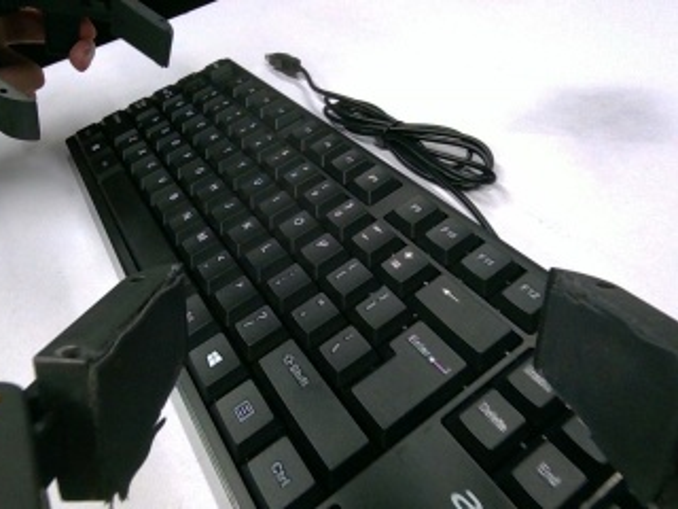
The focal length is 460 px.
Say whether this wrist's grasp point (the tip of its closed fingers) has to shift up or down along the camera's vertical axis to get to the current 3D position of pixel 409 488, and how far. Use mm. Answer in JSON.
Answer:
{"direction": "down", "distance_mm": 57}

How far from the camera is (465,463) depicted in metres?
0.128

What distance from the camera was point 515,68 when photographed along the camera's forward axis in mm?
296

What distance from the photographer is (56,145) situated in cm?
32.3

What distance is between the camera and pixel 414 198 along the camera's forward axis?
196mm

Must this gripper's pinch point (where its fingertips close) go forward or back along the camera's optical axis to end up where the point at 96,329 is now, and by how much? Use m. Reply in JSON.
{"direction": "back", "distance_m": 0.048}

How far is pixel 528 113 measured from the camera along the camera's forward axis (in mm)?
262

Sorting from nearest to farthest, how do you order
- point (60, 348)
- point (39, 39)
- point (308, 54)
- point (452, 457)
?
point (60, 348)
point (452, 457)
point (39, 39)
point (308, 54)

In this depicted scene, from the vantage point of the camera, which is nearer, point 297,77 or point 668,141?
point 668,141

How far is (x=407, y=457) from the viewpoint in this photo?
132 mm

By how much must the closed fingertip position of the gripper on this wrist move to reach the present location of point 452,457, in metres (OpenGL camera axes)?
(0.029, -0.050, -0.017)

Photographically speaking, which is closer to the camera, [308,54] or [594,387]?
[594,387]

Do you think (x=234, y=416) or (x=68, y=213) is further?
(x=68, y=213)

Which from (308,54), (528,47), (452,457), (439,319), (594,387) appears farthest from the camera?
(308,54)

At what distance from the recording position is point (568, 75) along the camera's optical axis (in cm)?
28.2

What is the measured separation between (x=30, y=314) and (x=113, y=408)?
19.3 centimetres

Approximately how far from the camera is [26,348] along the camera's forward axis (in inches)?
7.92

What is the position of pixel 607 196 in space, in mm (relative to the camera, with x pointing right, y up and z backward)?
(118, 26, -209)

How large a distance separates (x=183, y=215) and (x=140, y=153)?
0.073 m

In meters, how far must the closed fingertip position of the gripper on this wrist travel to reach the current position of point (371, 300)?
0.054

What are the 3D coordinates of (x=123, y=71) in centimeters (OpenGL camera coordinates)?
(-18.8, 16.0, -39.2)

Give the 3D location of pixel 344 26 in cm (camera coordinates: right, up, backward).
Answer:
(0.4, 18.8, -37.9)

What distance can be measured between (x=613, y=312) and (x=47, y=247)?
26.8cm

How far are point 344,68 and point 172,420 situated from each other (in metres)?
0.265

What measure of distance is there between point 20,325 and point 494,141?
0.256 m

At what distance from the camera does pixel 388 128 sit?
0.252 metres
